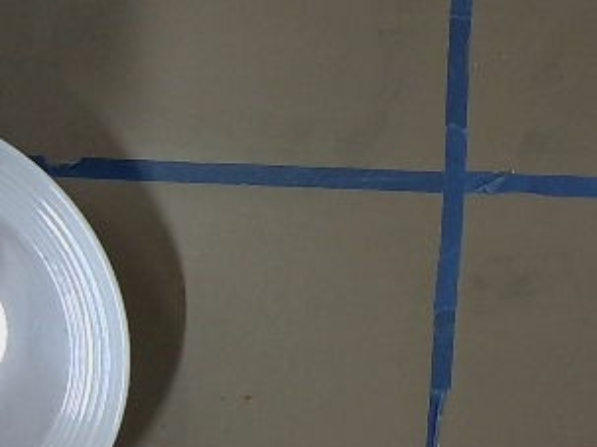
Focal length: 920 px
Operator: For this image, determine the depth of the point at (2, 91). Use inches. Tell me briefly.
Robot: The distance between the lens and the point at (2, 91) is 17 inches.
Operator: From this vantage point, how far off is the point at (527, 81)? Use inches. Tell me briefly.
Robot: The depth of the point at (527, 81) is 16 inches.
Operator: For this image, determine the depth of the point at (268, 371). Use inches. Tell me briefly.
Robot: In this image, the depth of the point at (268, 371) is roughly 18 inches.
